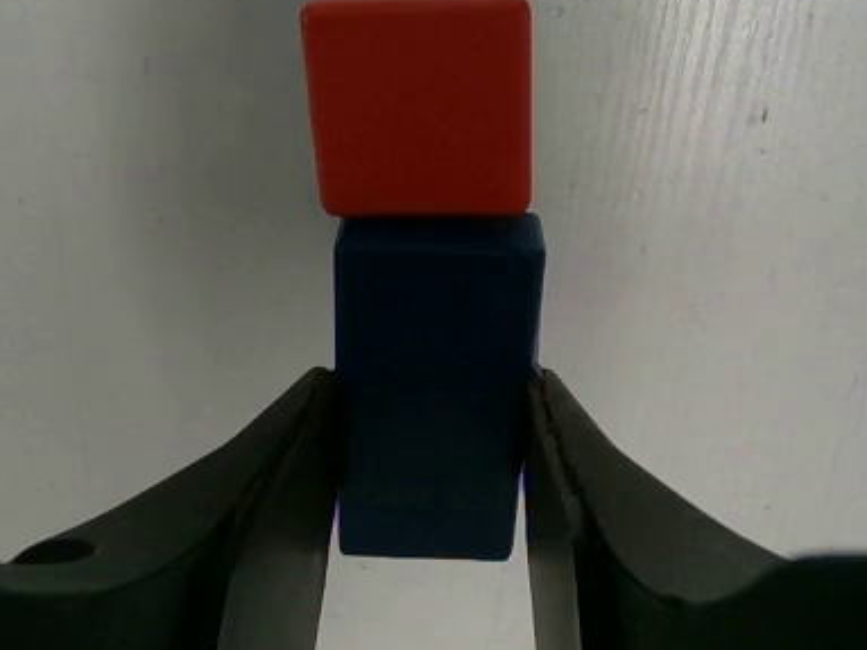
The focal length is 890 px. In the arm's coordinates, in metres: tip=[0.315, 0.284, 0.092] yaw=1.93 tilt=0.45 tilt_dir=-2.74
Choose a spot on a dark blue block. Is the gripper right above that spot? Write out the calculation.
Dark blue block: pixel (438, 295)
Going straight down, the gripper lands at: (434, 386)
Gap right in the image ≈ 0.002 m
Gap up in the image ≈ 0.024 m
Image right, in the arm's axes = (cos(yaw), sin(yaw)) = (cos(1.93), sin(1.93)) = (-0.352, 0.936)
Image up, in the arm's axes = (-sin(yaw), cos(yaw)) = (-0.936, -0.352)
Move = gap right × image right + gap up × image up = 0.002 × (-0.352, 0.936) + 0.024 × (-0.936, -0.352) = (-0.023, -0.007) m
New position = tip + move = (0.315, 0.284) + (-0.023, -0.007) = (0.292, 0.277) m
Length of the move = √((-0.023)² + (-0.007)²) = 0.024 m
Lined up (within 0.02 m)? 0.024 ≥ 0.02, so no
